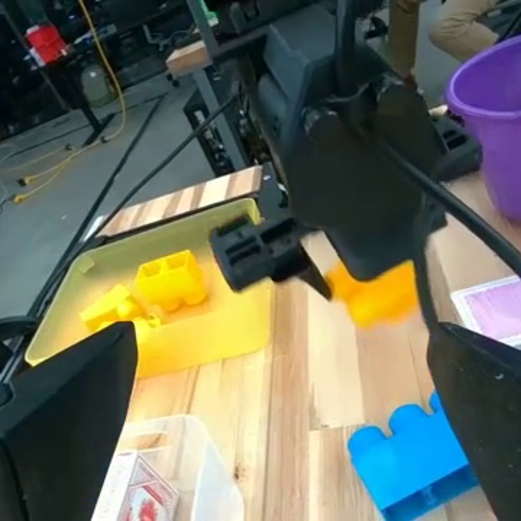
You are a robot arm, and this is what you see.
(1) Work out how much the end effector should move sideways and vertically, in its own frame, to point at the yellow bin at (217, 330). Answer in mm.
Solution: 36 millimeters to the left, 149 millimeters down
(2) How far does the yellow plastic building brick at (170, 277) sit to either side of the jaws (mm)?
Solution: 94 millimeters to the left
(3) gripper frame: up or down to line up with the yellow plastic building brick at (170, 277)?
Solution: down
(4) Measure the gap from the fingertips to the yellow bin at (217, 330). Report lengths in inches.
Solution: 12.9 inches
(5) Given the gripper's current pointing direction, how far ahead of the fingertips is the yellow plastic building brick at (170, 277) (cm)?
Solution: 38.4 centimeters
